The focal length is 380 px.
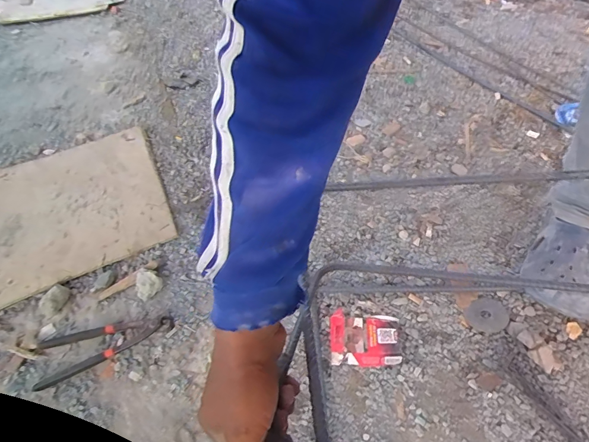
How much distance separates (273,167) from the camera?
0.828 ft

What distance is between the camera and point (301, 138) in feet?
0.821

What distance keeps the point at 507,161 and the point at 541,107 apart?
0.221 metres

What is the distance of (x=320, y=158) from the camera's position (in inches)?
10.28

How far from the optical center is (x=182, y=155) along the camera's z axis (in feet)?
3.123

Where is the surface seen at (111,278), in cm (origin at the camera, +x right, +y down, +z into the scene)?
(-33.3, 10.5, 71.2)

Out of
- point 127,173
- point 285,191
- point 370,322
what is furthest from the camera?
point 127,173

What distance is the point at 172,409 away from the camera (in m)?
0.576

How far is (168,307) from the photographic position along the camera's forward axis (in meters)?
0.678

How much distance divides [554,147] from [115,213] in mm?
971

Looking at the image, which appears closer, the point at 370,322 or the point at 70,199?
the point at 370,322

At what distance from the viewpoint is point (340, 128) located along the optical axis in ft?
0.858

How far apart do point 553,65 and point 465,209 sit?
0.597 metres

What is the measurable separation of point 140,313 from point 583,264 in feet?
2.383

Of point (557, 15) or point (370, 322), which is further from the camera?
point (557, 15)

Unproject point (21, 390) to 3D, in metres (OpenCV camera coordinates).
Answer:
(-0.422, 0.262, 0.608)

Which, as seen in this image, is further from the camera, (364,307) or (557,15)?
(557,15)

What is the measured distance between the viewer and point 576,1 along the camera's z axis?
121.5 cm

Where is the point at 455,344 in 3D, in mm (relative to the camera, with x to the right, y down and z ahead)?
(257, 197, 596)

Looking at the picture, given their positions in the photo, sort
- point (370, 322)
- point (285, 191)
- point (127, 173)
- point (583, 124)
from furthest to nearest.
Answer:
point (127, 173) → point (370, 322) → point (583, 124) → point (285, 191)

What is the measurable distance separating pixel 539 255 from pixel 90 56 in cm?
138.2

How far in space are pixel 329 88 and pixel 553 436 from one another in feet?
1.853

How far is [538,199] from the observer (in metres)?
0.742
